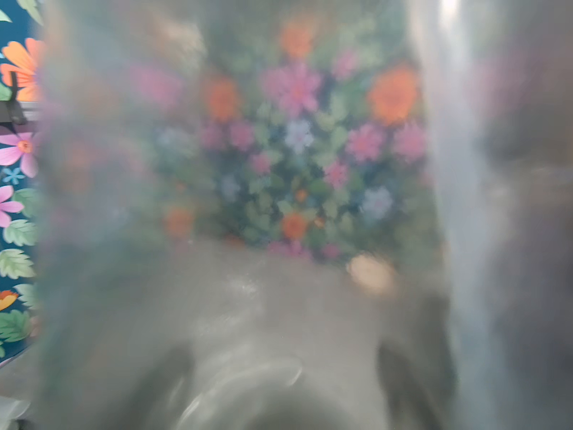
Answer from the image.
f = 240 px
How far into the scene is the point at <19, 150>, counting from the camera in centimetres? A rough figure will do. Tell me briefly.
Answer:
About 45 cm from the camera.
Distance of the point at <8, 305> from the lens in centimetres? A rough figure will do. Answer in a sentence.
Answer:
The point at <8, 305> sits about 47 cm away.
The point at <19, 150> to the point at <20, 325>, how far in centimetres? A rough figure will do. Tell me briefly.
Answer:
Just about 33 cm.
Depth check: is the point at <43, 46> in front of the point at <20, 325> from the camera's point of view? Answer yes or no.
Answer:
yes
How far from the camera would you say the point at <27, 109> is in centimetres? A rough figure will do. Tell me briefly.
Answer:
Close to 43 cm.
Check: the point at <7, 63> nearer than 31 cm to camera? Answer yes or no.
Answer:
no
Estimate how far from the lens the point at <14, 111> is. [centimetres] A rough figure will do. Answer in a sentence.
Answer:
I'd estimate 41 cm.
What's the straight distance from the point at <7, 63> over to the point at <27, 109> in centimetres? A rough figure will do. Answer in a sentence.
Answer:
It's about 7 cm.
